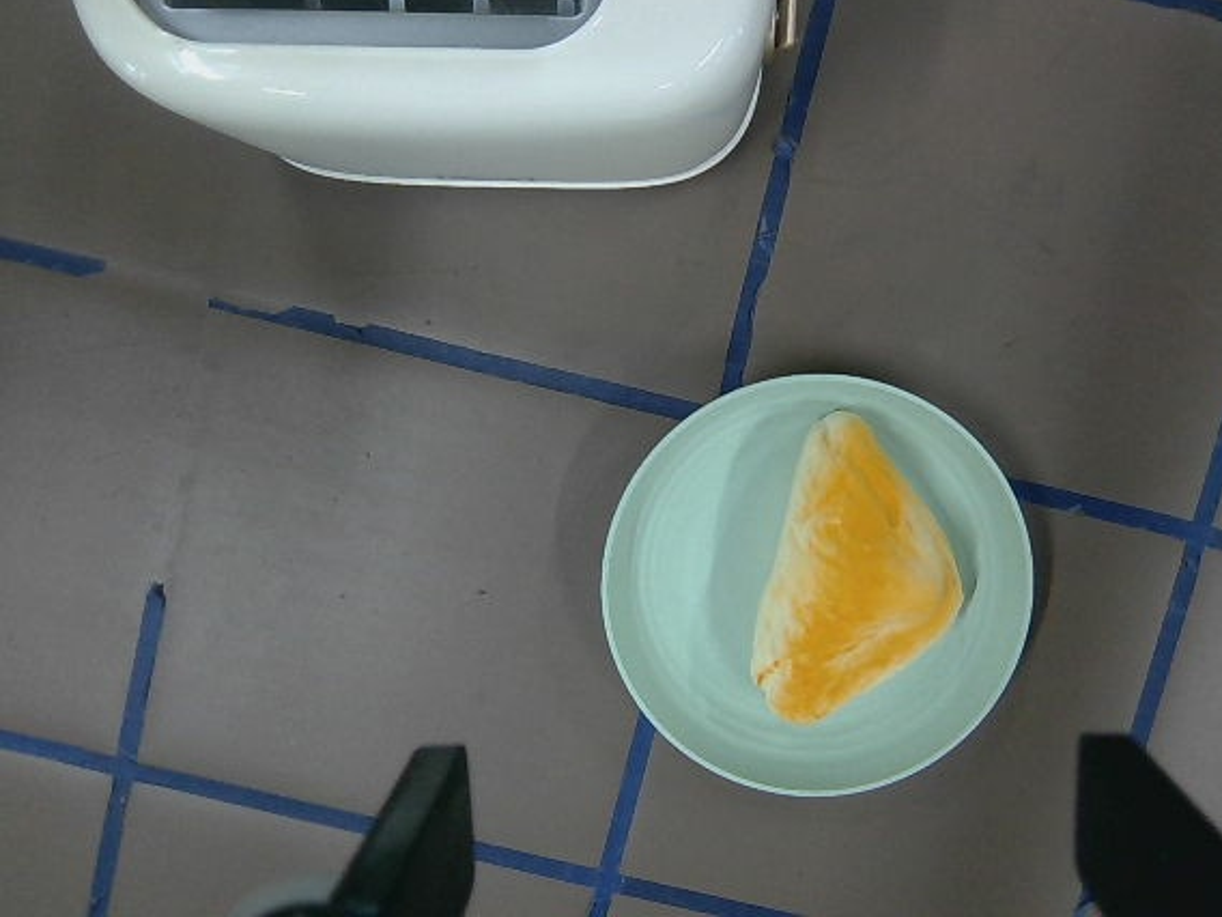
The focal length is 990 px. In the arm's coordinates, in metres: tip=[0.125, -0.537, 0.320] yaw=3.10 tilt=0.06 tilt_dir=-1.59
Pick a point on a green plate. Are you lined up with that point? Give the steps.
Green plate: pixel (700, 513)
Where the gripper would land: (722, 503)
Offset right in the picture: about -0.011 m
Offset up in the picture: about -0.005 m
Picture right, in the arm's axes = (cos(yaw), sin(yaw)) = (cos(3.10), sin(3.10)) = (-0.999, 0.042)
Picture up, in the arm's axes = (-sin(yaw), cos(yaw)) = (-0.042, -0.999)
Move = offset right * picture right + offset up * picture up = -0.011 * (-0.999, 0.042) + (-0.005) * (-0.042, -0.999) = (0.011, 0.005) m
Goal = tip + move = (0.125, -0.537) + (0.011, 0.005) = (0.136, -0.532) m
Length of the move = sqrt(0.011^2 + 0.005^2) = 0.012 m
Lined up (within 0.02 m)? 0.012 < 0.02, so yes
